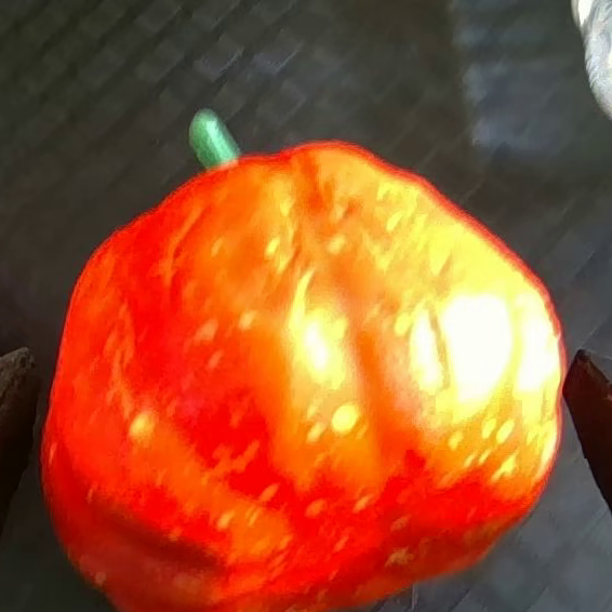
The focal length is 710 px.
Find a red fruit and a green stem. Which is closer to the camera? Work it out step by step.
Red fruit: pixel (305, 425), depth: about 7.6 cm
Green stem: pixel (209, 136), depth: about 15.8 cm
Depths: 7.6 < 15.8
Closer: red fruit
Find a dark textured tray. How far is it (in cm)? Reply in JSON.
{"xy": [22, 98], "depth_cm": 17.5}
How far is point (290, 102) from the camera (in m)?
0.168
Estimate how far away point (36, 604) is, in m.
0.145
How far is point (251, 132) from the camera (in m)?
0.167
